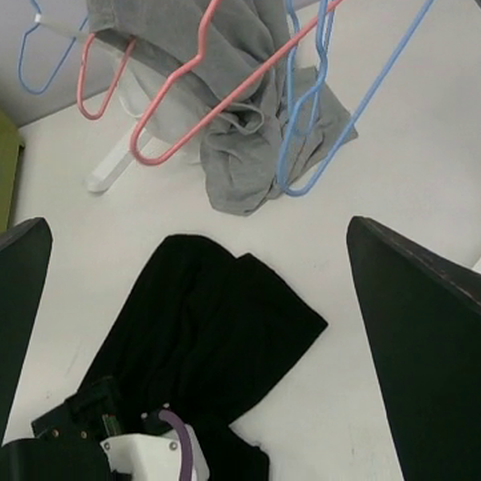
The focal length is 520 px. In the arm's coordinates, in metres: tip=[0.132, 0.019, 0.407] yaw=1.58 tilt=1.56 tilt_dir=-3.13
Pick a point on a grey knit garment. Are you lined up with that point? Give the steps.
Grey knit garment: at (156, 7)
Going straight down, the gripper lands at: (394, 460)
Offset right in the image: about -0.101 m
Offset up in the image: about 0.338 m
Image right, in the arm's axes = (cos(yaw), sin(yaw)) = (cos(1.58), sin(1.58)) = (-0.009, 1.000)
Image up, in the arm's axes = (-sin(yaw), cos(yaw)) = (-1.000, -0.009)
Move = offset right * image right + offset up * image up = -0.101 * (-0.009, 1.000) + 0.338 * (-1.000, -0.009) = (-0.337, -0.104) m
New position = tip + move = (0.132, 0.019) + (-0.337, -0.104) = (-0.205, -0.085) m
Length of the move = sqrt((-0.337)^2 + (-0.104)^2) = 0.353 m
Lined up (within 0.02 m)? 0.353 >= 0.02, so no
